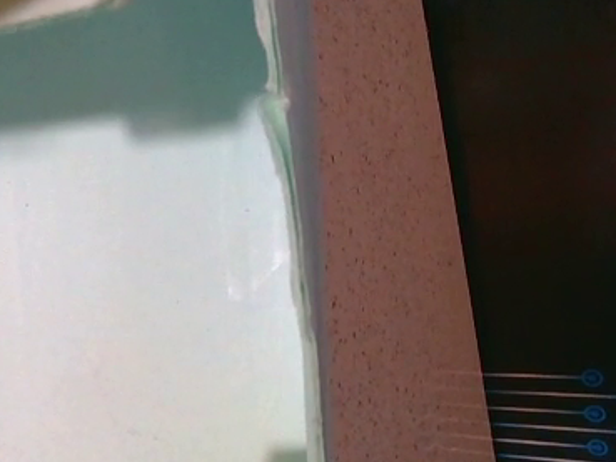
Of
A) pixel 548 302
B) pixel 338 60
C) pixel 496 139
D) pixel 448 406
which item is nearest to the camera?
pixel 338 60

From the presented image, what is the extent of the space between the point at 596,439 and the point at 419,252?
0.284 m

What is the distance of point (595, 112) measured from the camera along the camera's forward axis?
0.468 m

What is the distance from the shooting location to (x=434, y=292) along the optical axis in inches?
17.91

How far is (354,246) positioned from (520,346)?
0.288m

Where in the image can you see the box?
(45,327)

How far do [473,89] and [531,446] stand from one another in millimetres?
335

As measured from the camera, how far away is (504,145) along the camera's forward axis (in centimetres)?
50.4

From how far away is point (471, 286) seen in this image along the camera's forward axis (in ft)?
1.843

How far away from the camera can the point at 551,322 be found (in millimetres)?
543

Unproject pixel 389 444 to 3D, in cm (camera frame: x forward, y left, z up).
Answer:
(37.2, -4.7, -12.4)

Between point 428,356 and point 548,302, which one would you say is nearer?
point 428,356

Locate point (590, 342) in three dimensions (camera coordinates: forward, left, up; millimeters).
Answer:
(536, -235, -93)

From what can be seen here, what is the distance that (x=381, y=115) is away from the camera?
1.262ft

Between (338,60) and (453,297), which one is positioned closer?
(338,60)

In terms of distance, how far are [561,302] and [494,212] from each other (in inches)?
3.70

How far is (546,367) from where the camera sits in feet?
1.842

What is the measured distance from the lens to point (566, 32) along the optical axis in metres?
0.456
